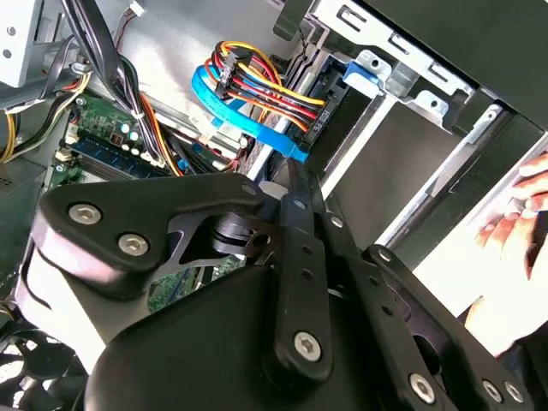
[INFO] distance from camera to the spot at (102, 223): 3 inches
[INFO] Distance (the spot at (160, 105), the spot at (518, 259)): 16 inches
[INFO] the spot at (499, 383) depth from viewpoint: 3 inches
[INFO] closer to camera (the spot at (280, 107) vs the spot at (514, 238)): the spot at (280, 107)
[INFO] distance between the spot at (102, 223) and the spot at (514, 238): 16 inches
